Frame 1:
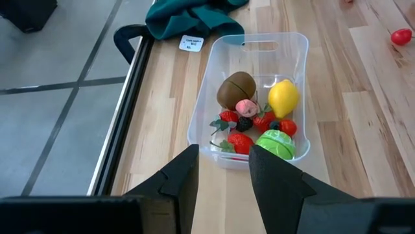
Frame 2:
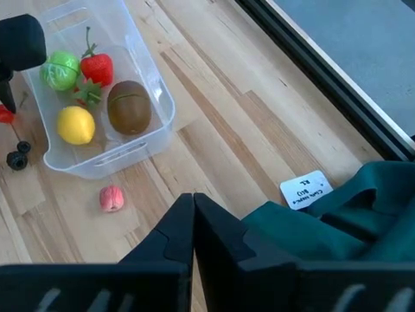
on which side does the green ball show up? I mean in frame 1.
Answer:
Right
